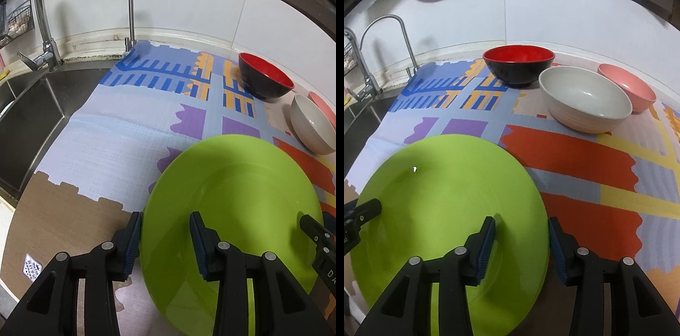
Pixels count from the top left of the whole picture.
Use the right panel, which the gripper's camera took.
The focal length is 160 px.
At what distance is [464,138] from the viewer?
15.7 centimetres

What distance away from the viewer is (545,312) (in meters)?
0.09

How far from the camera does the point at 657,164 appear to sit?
0.16 m

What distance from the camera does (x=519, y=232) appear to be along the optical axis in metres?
0.10

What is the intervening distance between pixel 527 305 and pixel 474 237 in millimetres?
54

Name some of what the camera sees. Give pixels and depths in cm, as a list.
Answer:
- pink bowl (629,85): 23.0 cm
- grey bowl (585,98): 21.3 cm
- patterned mat (570,158): 16.9 cm
- red bowl (518,65): 18.5 cm

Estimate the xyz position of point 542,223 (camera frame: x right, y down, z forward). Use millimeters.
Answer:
(20, 37, 102)

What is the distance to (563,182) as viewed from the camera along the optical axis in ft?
0.50

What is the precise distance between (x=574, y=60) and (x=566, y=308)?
0.42m

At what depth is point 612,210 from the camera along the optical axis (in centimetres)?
13.3

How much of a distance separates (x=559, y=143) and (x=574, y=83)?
112mm

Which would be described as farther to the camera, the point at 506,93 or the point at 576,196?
the point at 506,93

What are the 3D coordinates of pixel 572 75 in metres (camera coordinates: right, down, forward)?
(0.089, -0.142, 0.201)

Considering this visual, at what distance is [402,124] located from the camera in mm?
225

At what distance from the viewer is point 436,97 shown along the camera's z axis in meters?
0.26

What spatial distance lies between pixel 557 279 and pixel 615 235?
0.229ft

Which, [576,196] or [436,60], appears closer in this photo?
[576,196]

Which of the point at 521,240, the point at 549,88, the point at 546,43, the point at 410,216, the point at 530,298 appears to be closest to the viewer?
the point at 530,298
